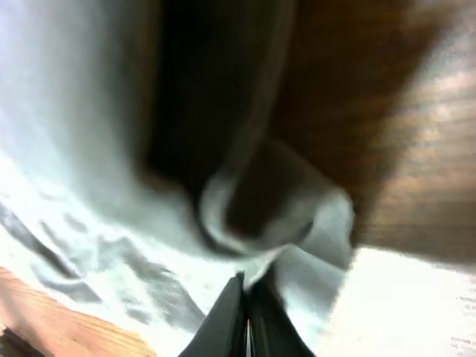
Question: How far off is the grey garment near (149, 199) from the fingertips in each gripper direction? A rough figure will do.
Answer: left: 0.04 m / up: 0.01 m / forward: 0.03 m

